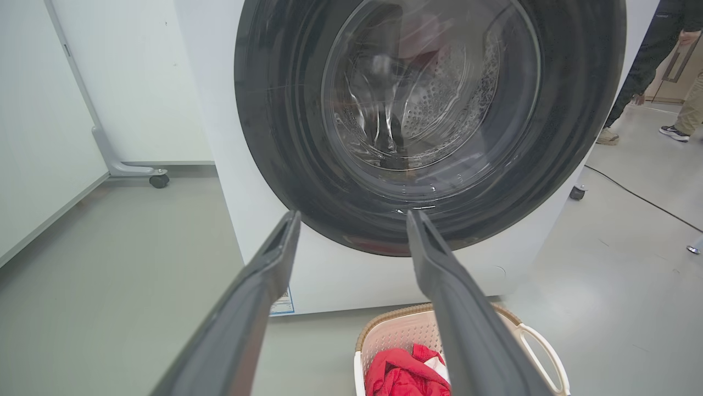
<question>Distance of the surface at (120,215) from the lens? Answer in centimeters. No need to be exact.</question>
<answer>Approximately 78 centimeters</answer>
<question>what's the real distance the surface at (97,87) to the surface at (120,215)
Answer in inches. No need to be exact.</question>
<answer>Approximately 17 inches</answer>
